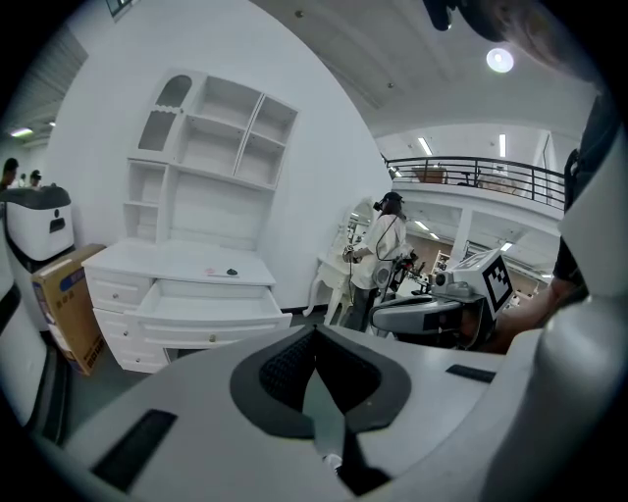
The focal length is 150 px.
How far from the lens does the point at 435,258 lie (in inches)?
186.15

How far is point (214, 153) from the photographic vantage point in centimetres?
86.0

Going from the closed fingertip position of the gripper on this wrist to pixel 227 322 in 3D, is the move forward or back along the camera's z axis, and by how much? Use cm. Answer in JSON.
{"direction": "forward", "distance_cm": 32.8}

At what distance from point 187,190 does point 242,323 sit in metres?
1.039

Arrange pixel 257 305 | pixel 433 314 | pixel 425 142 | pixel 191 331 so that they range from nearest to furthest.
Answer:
1. pixel 433 314
2. pixel 191 331
3. pixel 257 305
4. pixel 425 142

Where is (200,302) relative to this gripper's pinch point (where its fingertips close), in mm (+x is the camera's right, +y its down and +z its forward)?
(-547, 190, 482)

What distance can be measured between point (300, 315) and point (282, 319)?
4.303 feet

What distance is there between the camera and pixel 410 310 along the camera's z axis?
0.468 feet

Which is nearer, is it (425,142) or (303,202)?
(303,202)

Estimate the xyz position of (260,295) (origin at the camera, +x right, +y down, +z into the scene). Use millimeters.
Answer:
(-303, 253, 810)

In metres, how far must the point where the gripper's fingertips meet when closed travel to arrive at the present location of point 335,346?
0.032

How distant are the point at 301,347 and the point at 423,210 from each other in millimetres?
5783

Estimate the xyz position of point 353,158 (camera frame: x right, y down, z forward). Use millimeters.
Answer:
(473, -1095, 1532)

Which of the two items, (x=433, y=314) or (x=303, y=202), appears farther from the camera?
(x=303, y=202)

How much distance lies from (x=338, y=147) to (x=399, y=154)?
3.844 m

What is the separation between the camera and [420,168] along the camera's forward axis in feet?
11.245

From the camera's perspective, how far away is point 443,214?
12.360 feet

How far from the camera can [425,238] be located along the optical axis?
5.022 m

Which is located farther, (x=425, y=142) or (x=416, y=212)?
(x=416, y=212)

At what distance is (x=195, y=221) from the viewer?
0.940 m

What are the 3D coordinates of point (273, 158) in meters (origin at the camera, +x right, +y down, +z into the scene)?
(-0.331, -0.779, 1.092)

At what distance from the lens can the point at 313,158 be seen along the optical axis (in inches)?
50.69

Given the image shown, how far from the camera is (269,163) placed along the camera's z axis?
1092mm

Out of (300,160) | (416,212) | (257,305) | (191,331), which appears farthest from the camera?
(416,212)

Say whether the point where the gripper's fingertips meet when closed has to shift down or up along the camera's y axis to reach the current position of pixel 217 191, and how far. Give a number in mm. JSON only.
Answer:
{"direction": "up", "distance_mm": 510}

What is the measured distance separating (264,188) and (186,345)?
1.000 meters

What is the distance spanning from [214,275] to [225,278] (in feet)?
0.203
